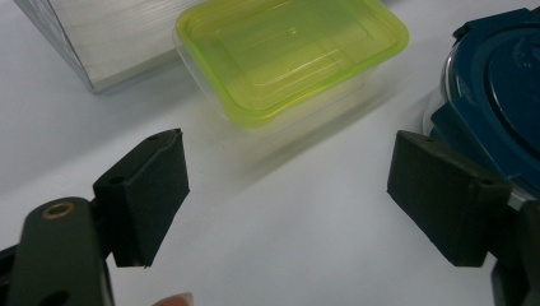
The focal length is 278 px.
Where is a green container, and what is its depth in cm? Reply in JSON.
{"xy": [289, 54], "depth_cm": 20.0}
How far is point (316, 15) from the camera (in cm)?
21.8
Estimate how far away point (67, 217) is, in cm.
6.5
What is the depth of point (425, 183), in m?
0.089
